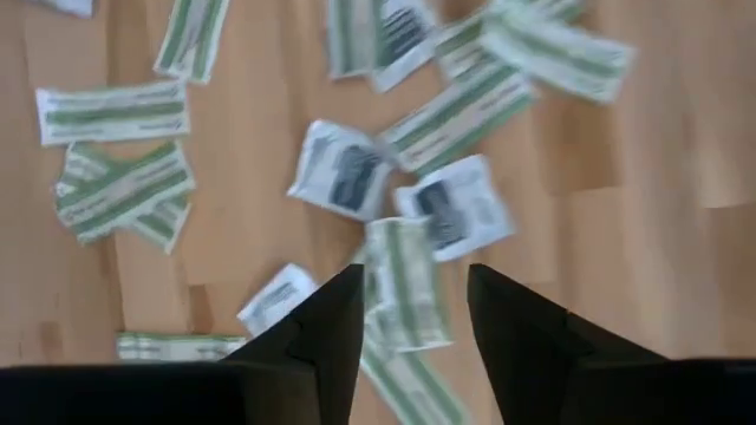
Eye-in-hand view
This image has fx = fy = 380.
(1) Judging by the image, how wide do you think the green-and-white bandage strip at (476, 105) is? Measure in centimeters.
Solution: 3.4 cm.
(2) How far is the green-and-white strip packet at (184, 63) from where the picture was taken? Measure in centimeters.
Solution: 23.2 cm.
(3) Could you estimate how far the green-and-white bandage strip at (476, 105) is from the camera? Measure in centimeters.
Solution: 21.9 cm.
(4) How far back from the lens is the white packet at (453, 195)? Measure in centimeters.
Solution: 22.0 cm.
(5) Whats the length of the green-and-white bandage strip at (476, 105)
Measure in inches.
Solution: 3.4 in.
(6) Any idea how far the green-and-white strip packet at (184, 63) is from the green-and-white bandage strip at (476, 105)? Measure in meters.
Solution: 0.178 m.
